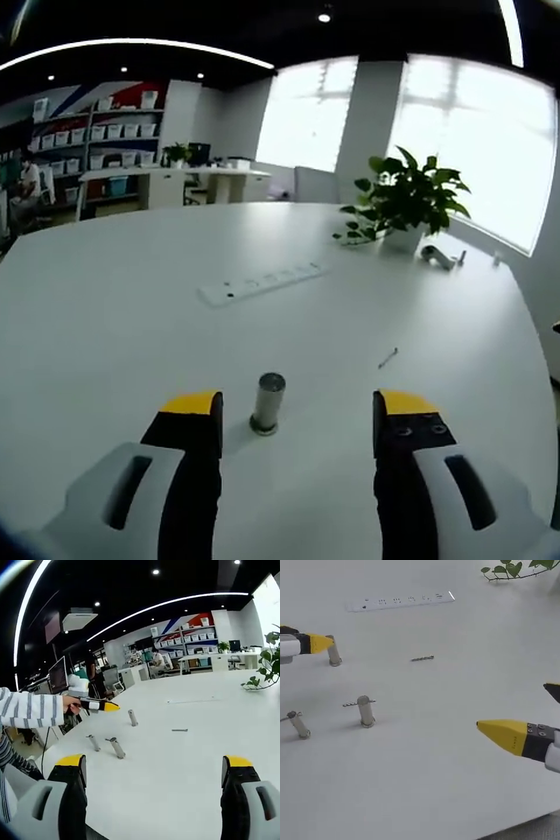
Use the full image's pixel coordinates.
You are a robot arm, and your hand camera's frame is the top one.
<question>What distance separates the bare pin seen at (268, 397) from the camera (mm)? No need to be exact. Leave out the unit.</question>
<answer>163</answer>
<question>Does the surface at (88, 349) lie farther from the camera than the surface at (279, 308)?</question>
<answer>No.</answer>
<question>Is the surface at (452, 468) or is the surface at (91, 194) the farther one from the camera?</question>
<answer>surface at (91, 194)</answer>
<question>what is distance of the surface at (412, 129) to the camera
(Unit: mm) No need to be exact. Leave out the unit.</question>
<answer>1950</answer>
<question>For this image, determine the depth of the surface at (312, 427). (Unit: mm) No need to be exact. Leave out the unit.</question>
<answer>198</answer>
